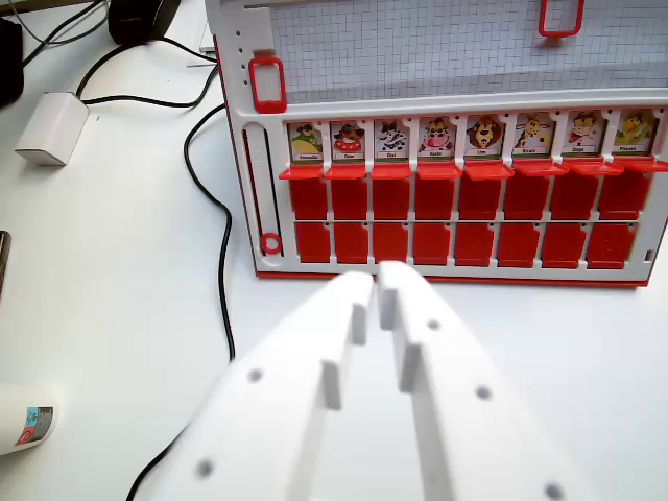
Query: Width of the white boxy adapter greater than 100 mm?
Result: No.
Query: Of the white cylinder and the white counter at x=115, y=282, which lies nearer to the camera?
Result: The white cylinder.
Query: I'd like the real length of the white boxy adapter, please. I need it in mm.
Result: 91 mm.
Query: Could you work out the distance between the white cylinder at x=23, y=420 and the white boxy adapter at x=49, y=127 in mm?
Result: 303 mm.
